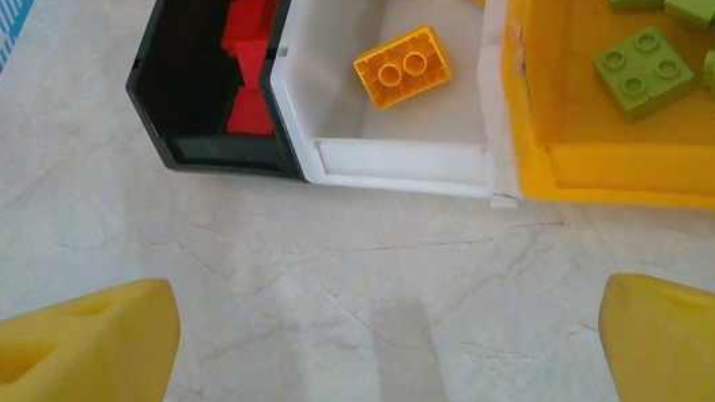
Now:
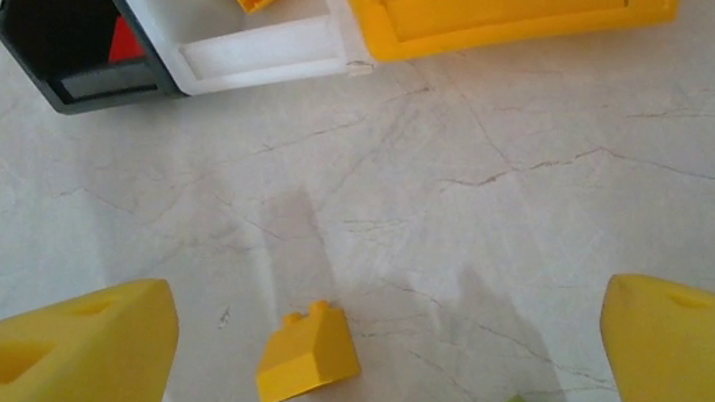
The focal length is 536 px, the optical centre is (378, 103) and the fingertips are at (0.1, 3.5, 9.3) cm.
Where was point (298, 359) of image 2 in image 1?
out of view
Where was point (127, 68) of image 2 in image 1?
[249, 144]
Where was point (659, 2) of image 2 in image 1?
out of view
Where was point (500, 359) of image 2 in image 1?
out of view
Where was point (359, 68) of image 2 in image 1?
[504, 200]
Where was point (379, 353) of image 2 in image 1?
out of view
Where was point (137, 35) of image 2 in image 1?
[273, 122]
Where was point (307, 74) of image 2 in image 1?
[445, 192]
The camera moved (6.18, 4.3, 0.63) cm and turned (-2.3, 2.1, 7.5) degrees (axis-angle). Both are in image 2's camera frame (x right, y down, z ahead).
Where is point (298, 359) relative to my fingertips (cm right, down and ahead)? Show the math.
Same point in image 1: out of view, so can't triangulate
Depth by eye ≈ 21.5 cm
Right of the camera = (x − centre x) × depth ÷ focal length = (298 − 378) × 21.5 ÷ 536 = -3.2 cm
Down from the camera = (y − centre y) × depth ÷ focal length = (359 − 103) × 21.5 ÷ 536 = 10.3 cm
From the fingertips = (right, down, depth) − fingertips = (-3.2, 10.3, 21.5) − (0.1, 3.5, 9.3) = (-3.3, 6.8, 12.2) cm
Between the fingers? no
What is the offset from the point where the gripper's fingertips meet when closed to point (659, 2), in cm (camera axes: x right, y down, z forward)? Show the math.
Same point in image 1: out of view, so can't triangulate
Depth by eye ≈ 18.1 cm
Right of the camera = (x − centre x) × depth ÷ focal length = (659 − 378) × 18.1 ÷ 536 = 9.5 cm
Down from the camera = (y − centre y) × depth ÷ focal length = (2 − 103) × 18.1 ÷ 536 = -3.4 cm
From the fingertips = (right, down, depth) − fingertips = (9.5, -3.4, 18.1) − (0.1, 3.5, 9.3) = (9.4, -6.9, 8.8) cm
Between the fingers? no
